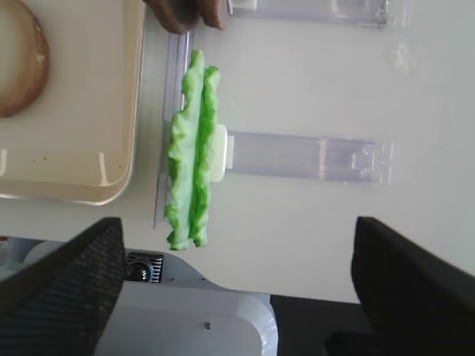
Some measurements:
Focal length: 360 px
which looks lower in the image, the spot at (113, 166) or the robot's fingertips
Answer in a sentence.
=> The robot's fingertips are lower in the image.
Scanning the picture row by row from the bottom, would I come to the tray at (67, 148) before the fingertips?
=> No.
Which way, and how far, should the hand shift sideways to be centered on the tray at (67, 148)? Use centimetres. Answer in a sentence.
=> The TCP must translate sideways to align with the tray at (67, 148), by 14cm to the left.
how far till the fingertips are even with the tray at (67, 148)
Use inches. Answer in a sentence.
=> Measured along the approach axis, the fingertips are short of the tray at (67, 148) by 7in.
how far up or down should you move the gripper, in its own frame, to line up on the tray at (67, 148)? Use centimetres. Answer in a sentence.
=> In gripper coordinates, the vertical correction needed to align with the tray at (67, 148) is 3cm down.
